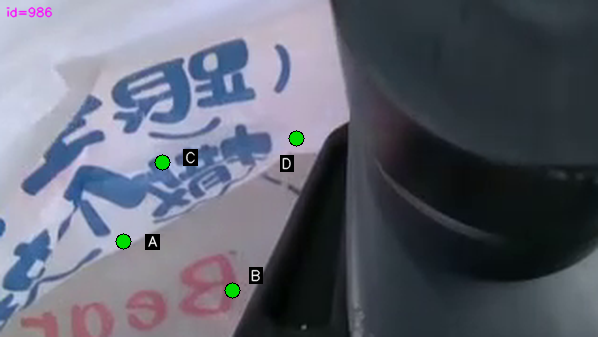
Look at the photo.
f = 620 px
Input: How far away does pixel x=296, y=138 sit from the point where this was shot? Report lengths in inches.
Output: approximately 6.7 in
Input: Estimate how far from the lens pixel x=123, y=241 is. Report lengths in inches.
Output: approximately 6.7 in
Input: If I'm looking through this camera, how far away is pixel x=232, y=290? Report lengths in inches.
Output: approximately 6.9 in
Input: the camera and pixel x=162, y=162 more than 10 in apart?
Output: no
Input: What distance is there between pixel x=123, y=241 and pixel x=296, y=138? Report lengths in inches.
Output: approximately 2.1 in
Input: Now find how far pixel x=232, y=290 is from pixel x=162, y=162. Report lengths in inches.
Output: approximately 1.6 in
